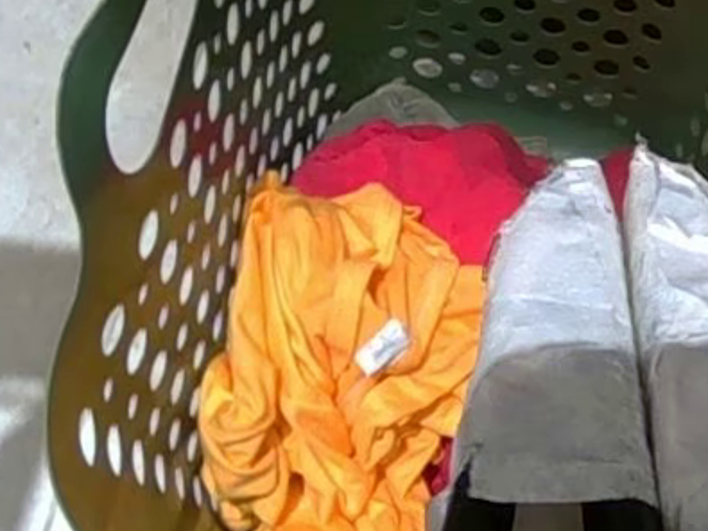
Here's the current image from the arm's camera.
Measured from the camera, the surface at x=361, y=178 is 60.5 centimetres away.
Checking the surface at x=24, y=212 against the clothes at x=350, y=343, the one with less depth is the clothes at x=350, y=343.
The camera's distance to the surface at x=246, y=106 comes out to 56.1 centimetres.
